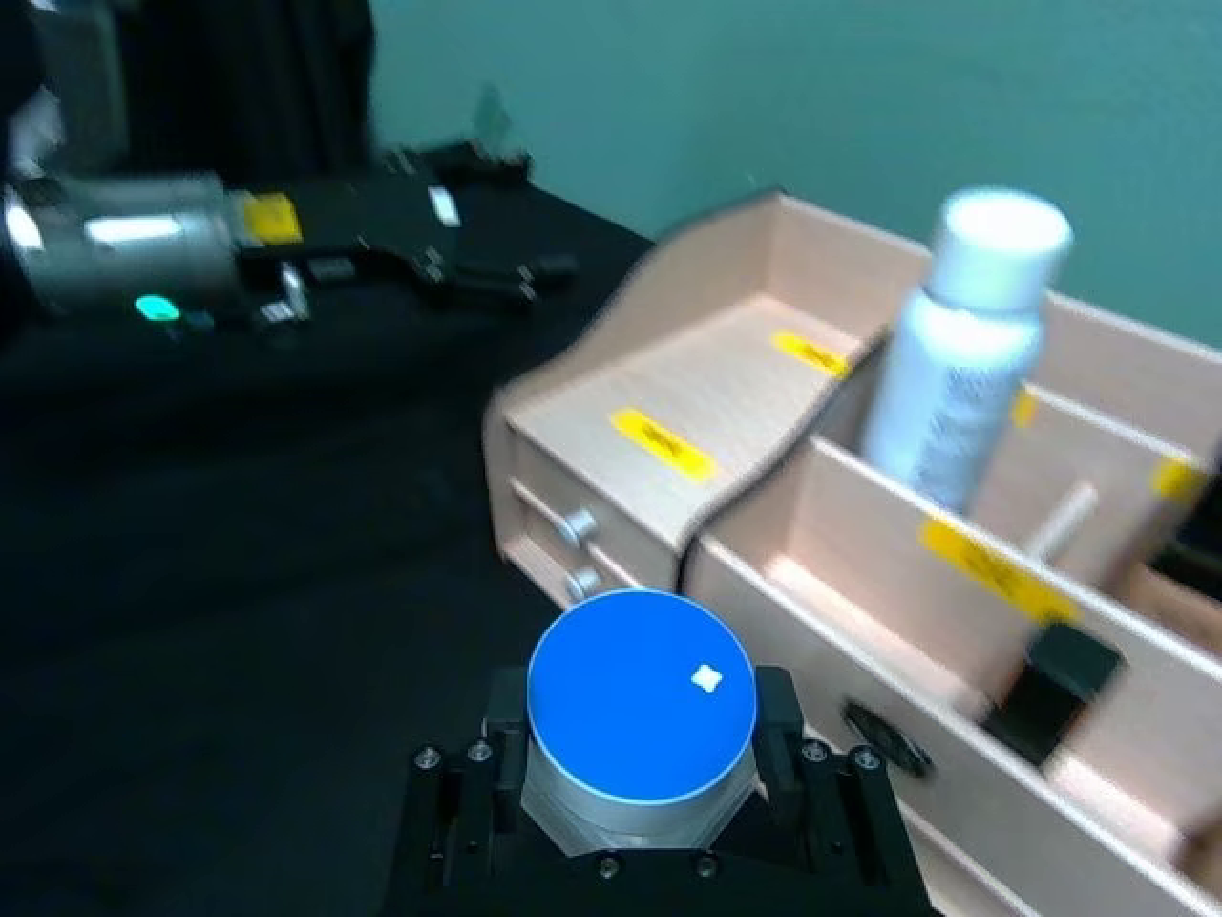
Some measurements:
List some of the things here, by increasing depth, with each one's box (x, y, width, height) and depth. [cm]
1. black rectangular object: [981, 623, 142, 143]; 18.0 cm
2. white bottle: [863, 187, 210, 325]; 22.7 cm
3. white stick: [1023, 481, 75, 83]; 24.5 cm
4. wooden desk organizer: [485, 195, 737, 722]; 31.0 cm

